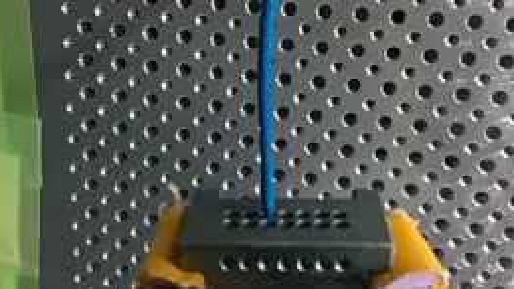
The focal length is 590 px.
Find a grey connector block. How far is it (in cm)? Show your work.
Pixel: (313, 250)
Edges: (180, 240), (390, 240)
Span in the image = 390 - 180 = 210 px
Physical span ~ 4.1 cm
Distance = focal length * physical span / span in the image = 590 * 4.1 / 210 = 11.5 cm
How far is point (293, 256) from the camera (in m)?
0.114
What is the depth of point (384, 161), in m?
0.351
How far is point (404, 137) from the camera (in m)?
0.348
